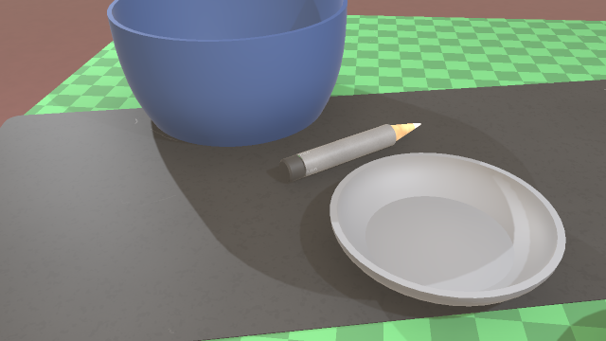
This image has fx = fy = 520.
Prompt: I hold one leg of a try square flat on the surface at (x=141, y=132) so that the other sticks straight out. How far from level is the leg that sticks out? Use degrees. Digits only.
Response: 90

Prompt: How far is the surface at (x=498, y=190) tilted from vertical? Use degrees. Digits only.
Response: 40

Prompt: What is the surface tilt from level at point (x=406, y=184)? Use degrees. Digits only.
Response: 37

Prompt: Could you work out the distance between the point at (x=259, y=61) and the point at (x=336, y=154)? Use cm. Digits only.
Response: 6.8

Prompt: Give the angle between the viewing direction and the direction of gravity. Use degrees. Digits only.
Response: 56

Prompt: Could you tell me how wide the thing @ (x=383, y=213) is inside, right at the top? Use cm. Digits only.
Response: 9.8

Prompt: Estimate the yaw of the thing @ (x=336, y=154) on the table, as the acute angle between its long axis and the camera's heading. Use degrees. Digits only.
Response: 59

